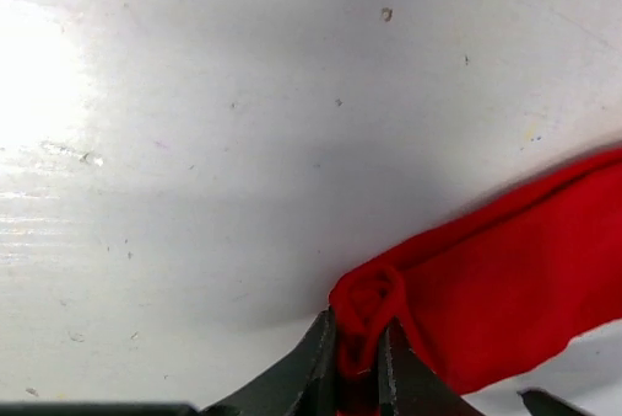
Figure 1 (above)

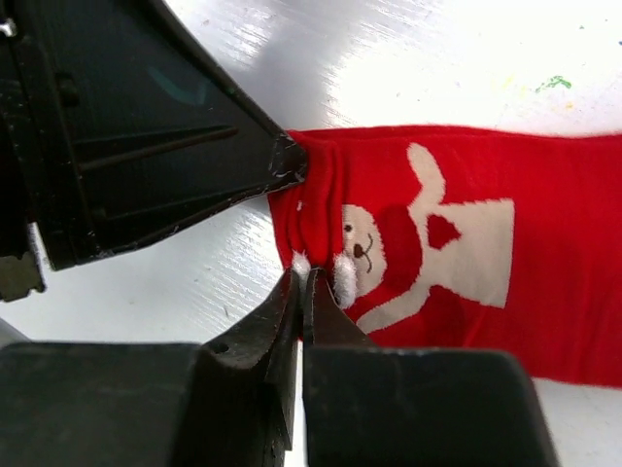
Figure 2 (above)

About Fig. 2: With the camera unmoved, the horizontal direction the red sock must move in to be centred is left.
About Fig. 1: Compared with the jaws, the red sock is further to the right in the image.
